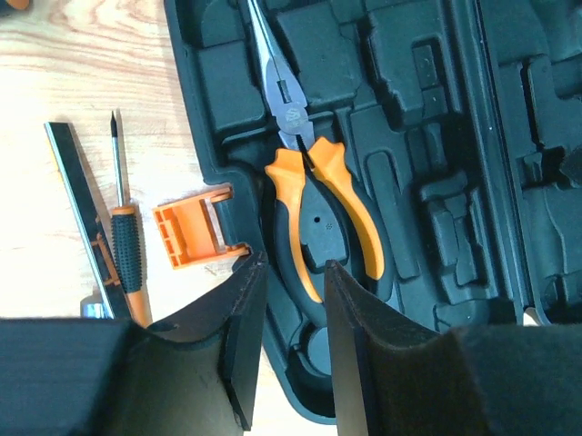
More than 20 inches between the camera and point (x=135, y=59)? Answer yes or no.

no

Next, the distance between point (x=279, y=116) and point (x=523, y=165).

5.6 inches

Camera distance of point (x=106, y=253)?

7.3 inches

